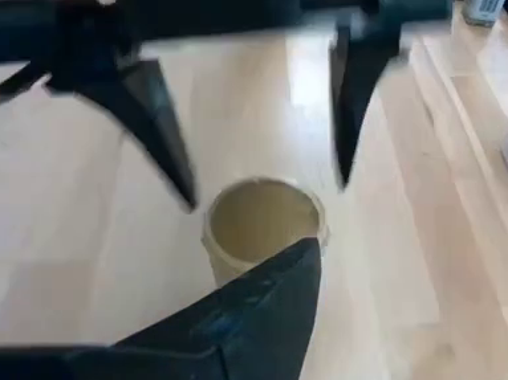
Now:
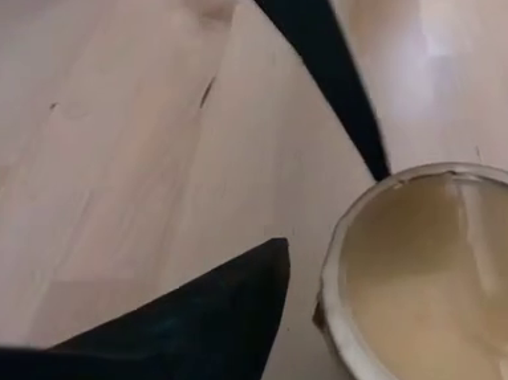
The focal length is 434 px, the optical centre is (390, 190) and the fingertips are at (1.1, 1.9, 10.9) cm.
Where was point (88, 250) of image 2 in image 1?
[41, 244]
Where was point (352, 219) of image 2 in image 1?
[215, 206]
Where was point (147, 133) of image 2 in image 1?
[78, 162]
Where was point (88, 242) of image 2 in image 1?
[40, 239]
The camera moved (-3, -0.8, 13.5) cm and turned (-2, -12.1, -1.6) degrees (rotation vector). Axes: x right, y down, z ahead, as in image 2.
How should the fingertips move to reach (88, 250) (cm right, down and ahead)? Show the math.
In image 1: (41, 244)
Lens distortion: small
Corrected for the turn = (41, 244) rotated by (2, 12.1, 1.6) degrees = (172, 215)
Shift in x = 172 - 88 = 84 px
Pixels from centre = 172 - 390 = -218 px
Depth = (focal length * move right - pixels from centre * move ahead) / shift = (434 * (-3) - (-218) * 13.5) / 84 = (-1302 - (-2943)) / 84 = 1641 / 84 = 19.5 cm
Right of the camera = (x - centre x) * depth / focal length = (88 - 390) * 19.5 / 434 = -13.6 cm
Down from the camera = (y - centre y) * depth / focal length = (250 - 190) * 19.5 / 434 = 2.7 cm
Offset = (right, down, depth) - fingertips = (-13.6, 2.7, 19.5) - (1.1, 1.9, 10.9) = (-14.7, 0.8, 8.6) cm
Between the fingers? no
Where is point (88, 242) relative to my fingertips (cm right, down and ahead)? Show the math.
In image 1: (40, 239)
Lens distortion: small
Corrected for the turn = (40, 239) rotated by (2, 12.1, 1.6) degrees = (171, 211)
Shift in x = 171 - 88 = 83 px
Pixels from centre = 171 - 390 = -219 px
Depth = (focal length * move right - pixels from centre * move ahead) / shift = (434 * (-3) - (-219) * 13.5) / 83 = (-1302 - (-2956.5)) / 83 = 1654.5 / 83 = 19.9 cm
Right of the camera: about -14.0 cm
Down from the camera: about 2.4 cm
Offset = (right, down, depth) - fingertips = (-14.0, 2.4, 19.9) - (1.1, 1.9, 10.9) = (-15.1, 0.5, 9.0) cm
Between the fingers? no
